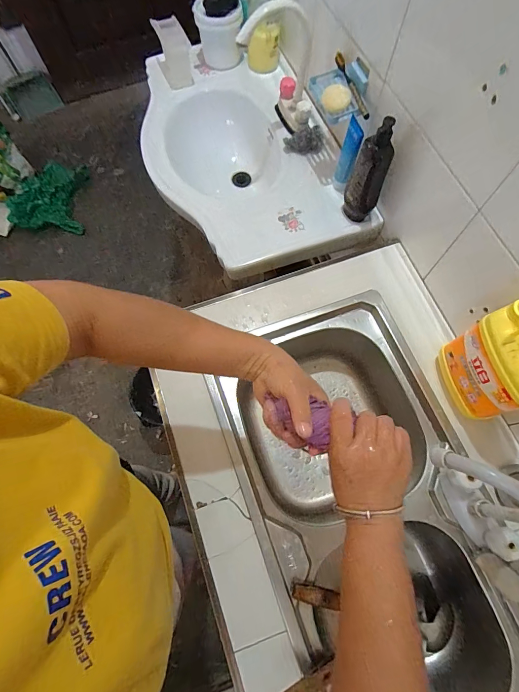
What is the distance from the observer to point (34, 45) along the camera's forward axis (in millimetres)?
1766

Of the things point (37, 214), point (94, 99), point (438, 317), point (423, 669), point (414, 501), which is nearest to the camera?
point (423, 669)

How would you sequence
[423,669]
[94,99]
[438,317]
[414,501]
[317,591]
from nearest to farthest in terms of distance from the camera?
[423,669], [317,591], [414,501], [438,317], [94,99]

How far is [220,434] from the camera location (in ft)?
1.991

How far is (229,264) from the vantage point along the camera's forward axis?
780 millimetres

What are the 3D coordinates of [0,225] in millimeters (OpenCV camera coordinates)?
(-1259, -582, 1649)

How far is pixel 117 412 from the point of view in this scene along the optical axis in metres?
1.328

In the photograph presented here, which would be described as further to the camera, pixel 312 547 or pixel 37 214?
pixel 37 214

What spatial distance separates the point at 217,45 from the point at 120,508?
46.53 inches

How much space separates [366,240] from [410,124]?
0.245 metres

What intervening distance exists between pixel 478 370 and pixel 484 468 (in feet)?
0.714

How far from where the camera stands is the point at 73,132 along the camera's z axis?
2022mm

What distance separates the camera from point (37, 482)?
0.254 metres

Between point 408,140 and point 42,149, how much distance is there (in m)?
2.276

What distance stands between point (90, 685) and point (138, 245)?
1761 mm

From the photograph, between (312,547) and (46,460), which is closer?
(46,460)

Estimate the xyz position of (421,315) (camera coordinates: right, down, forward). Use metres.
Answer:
(0.334, -0.061, 0.694)

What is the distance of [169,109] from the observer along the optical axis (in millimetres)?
995

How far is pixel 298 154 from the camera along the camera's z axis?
89.2 cm

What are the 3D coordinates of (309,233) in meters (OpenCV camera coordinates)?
(0.118, -0.259, 0.792)

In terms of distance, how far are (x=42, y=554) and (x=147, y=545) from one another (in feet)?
0.448

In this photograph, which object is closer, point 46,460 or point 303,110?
point 46,460

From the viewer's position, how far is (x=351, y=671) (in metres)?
0.247
